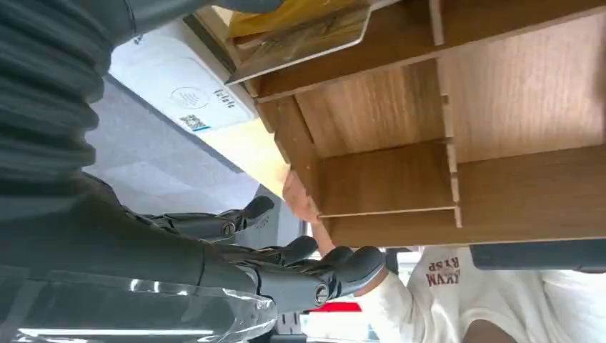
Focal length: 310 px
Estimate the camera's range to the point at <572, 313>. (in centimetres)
54.0 centimeters.
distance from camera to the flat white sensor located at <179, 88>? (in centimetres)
25.8 centimeters.
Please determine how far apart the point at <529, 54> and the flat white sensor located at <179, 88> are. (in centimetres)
25.0 centimeters.
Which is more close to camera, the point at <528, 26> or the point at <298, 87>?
The point at <528, 26>.
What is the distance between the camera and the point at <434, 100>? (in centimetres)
21.3 centimeters.
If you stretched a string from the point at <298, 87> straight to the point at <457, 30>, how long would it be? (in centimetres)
8.4 centimeters.
